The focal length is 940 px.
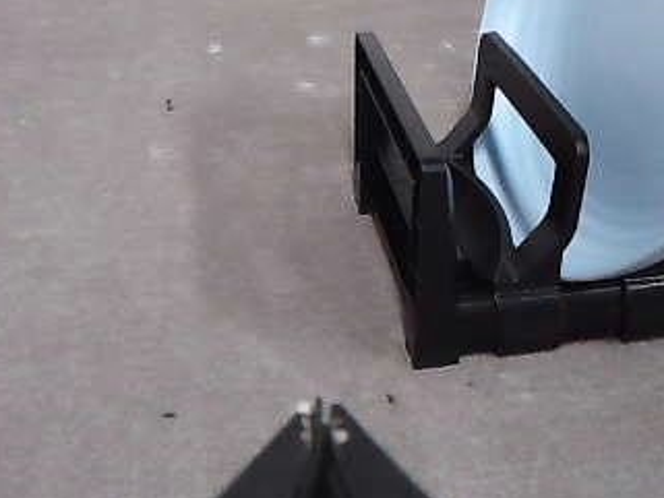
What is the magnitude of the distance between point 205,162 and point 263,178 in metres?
0.033

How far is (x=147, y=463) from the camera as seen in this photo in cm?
28.4

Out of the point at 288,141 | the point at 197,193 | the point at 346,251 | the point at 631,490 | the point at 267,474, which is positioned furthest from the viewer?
the point at 288,141

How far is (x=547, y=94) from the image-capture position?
1.072 feet

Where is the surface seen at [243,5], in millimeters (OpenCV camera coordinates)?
(-60, -166, 635)

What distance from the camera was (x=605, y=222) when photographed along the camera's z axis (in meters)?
0.327

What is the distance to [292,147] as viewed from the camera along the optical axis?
459 mm

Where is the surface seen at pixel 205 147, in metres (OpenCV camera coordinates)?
(-0.062, -0.050, 0.461)

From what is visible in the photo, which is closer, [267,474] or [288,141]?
[267,474]

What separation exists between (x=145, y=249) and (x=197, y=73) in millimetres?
185

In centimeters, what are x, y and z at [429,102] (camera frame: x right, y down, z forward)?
(5.2, -7.9, 50.3)

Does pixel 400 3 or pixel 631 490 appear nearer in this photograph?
pixel 631 490

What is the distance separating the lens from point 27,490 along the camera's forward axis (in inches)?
10.88

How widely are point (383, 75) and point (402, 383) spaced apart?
0.384 ft

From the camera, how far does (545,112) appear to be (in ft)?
1.060

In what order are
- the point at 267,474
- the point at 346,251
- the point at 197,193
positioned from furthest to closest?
the point at 197,193, the point at 346,251, the point at 267,474

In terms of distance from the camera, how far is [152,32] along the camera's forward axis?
59.7cm

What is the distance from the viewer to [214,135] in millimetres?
472

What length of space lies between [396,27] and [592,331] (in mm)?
319

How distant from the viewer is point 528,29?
1.322 feet

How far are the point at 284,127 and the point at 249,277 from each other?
135mm

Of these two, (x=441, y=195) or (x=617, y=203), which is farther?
(x=617, y=203)

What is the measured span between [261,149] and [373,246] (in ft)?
0.331
